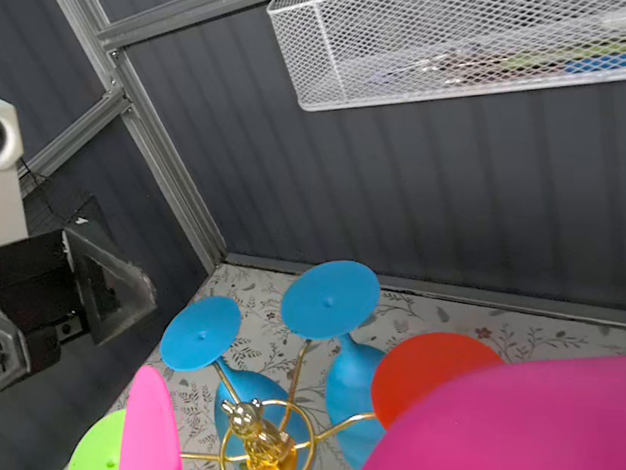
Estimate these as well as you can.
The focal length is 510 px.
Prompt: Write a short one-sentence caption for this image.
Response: Colorful upside-down glasses hang on a gold rack below a white wire basket.

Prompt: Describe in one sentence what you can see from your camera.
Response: Blue, red, pink and green stemware sits upside down around a gold-colored stand on a floral-patterned surface, with a white mesh basket against the dark grey wall behind and part of a mechanical device at the left.

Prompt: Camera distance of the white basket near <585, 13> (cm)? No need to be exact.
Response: about 44 cm

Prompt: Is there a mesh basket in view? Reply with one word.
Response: Yes

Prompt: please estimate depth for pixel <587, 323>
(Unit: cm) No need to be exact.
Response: about 70 cm

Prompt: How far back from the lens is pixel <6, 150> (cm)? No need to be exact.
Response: about 23 cm

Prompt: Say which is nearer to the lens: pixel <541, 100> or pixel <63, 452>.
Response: pixel <541, 100>

